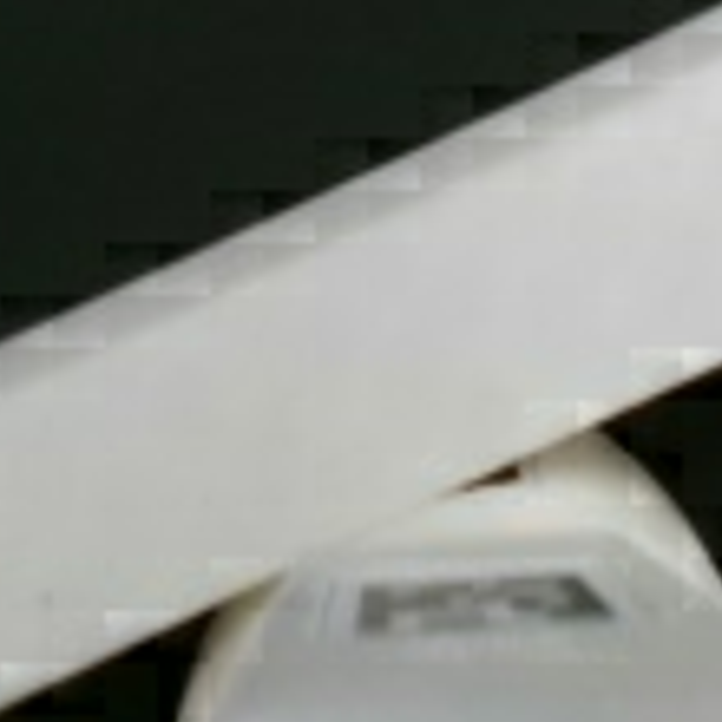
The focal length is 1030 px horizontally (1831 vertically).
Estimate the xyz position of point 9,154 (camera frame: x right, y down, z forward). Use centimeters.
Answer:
(-4.9, -1.6, 15.0)

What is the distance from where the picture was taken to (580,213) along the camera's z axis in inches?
4.76

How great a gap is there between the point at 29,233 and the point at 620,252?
8.3cm

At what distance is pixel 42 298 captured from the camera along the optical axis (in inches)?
5.99

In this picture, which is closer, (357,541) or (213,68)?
(357,541)

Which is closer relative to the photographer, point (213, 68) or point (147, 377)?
point (147, 377)

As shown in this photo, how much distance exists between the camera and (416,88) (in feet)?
0.490

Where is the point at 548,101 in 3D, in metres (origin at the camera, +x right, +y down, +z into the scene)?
(0.026, -0.020, 0.141)

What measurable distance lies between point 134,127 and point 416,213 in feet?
0.160

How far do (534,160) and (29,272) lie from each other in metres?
0.075

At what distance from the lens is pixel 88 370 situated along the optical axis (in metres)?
0.124

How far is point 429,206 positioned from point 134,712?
7.1cm

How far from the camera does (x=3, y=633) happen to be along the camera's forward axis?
127 millimetres

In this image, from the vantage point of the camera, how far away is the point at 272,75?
149 mm

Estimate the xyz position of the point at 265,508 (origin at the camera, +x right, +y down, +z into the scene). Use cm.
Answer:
(-1.1, 1.0, 12.5)

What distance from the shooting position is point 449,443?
12.4cm

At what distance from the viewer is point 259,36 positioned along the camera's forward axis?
0.487 feet

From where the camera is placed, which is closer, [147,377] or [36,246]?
[147,377]

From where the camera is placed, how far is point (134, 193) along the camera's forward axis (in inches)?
5.94

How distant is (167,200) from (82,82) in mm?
14
